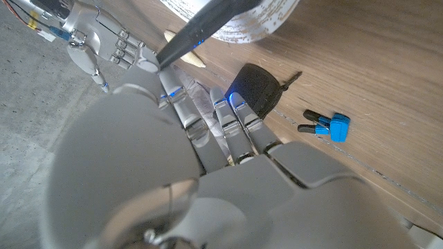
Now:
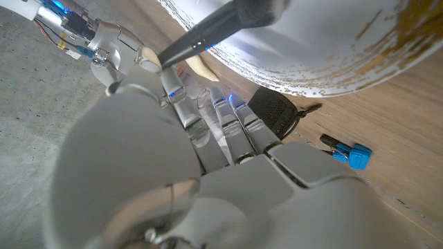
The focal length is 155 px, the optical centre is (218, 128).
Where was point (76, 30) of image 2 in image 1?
[47, 6]
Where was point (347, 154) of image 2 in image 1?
[328, 126]
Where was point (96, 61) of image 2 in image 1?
[73, 45]
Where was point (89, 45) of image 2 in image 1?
[64, 27]
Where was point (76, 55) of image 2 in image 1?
[50, 37]
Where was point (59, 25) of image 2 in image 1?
[29, 2]
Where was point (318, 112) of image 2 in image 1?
[298, 83]
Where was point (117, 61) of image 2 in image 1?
[96, 45]
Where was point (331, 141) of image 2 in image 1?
[313, 115]
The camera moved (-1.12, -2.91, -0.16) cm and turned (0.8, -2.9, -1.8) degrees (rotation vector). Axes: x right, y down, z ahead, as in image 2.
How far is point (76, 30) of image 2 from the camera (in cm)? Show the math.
Match in image 1: (47, 6)
Lens distortion: small, but non-square pixels can throw off triangulation
Depth by eye ≈ 26.3 cm
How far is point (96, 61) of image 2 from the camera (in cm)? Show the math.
Match in image 1: (73, 45)
Lens distortion: small, but non-square pixels can throw off triangulation
Depth by eye ≈ 33.7 cm
